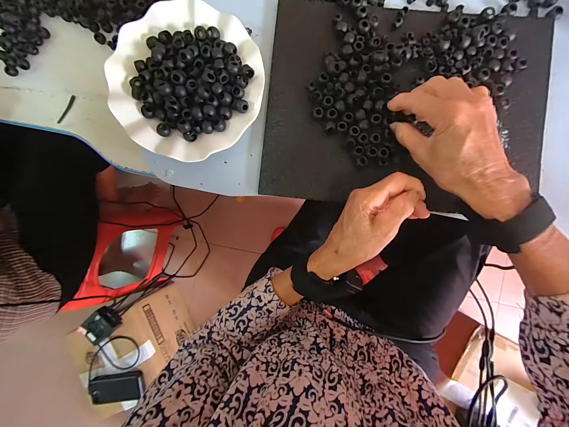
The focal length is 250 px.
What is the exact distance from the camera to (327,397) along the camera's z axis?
0.23m

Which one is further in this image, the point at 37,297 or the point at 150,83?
the point at 37,297

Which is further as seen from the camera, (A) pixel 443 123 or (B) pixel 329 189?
(B) pixel 329 189

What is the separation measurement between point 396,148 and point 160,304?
0.90m

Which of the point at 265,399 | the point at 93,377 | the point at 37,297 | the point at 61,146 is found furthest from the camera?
the point at 93,377

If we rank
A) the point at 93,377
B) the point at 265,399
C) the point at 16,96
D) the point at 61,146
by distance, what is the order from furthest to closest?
the point at 93,377
the point at 61,146
the point at 16,96
the point at 265,399

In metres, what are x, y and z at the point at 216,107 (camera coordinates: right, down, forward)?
(-0.080, -0.125, 0.299)

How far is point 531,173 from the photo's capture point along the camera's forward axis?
0.30 metres

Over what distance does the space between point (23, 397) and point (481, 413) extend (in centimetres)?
117.6

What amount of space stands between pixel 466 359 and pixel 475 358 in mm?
18

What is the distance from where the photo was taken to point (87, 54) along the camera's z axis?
0.39m

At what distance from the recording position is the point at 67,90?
1.329 ft

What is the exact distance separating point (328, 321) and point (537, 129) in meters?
0.36

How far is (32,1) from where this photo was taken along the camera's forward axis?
1.276ft

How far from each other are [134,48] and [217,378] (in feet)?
1.30

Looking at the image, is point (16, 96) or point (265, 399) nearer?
point (265, 399)

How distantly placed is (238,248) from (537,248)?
40.39 inches

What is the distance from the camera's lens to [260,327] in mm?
321

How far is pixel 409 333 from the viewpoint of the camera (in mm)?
422

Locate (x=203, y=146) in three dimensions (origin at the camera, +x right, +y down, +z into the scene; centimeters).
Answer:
(-10.0, -8.3, 30.9)

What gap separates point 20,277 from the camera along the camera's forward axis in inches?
17.54

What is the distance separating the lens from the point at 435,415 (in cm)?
25.0

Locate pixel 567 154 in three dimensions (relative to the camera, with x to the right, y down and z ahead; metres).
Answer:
(0.343, -0.072, 0.307)
